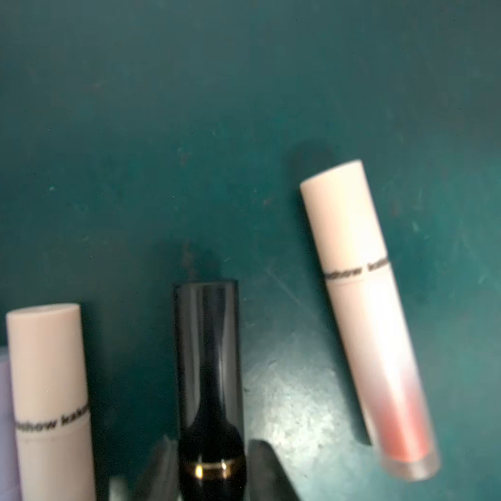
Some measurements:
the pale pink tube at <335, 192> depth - 9.5 centimeters
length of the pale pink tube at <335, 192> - 9.6 centimeters
